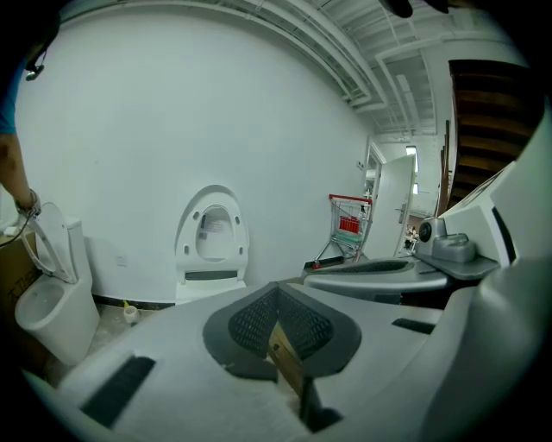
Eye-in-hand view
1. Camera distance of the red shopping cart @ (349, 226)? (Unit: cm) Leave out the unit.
138.0
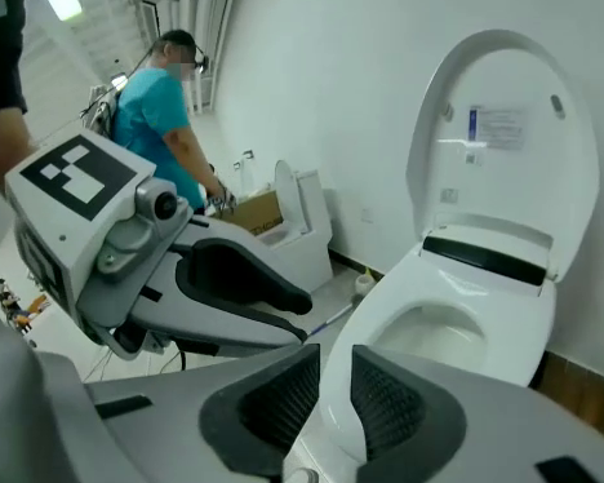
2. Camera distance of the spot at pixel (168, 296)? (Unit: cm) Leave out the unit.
9.9
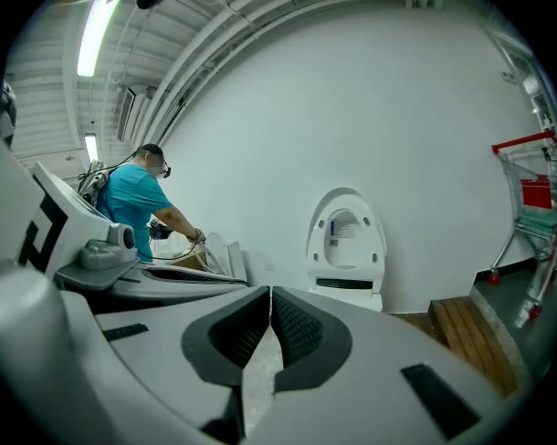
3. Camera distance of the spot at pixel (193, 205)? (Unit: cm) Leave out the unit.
171.2
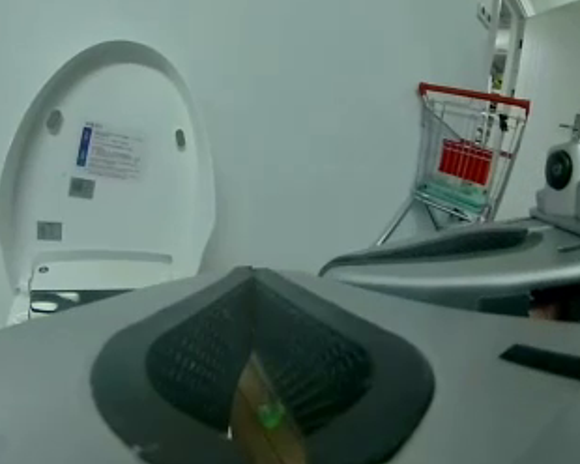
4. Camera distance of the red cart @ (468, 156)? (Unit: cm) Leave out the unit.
117.2
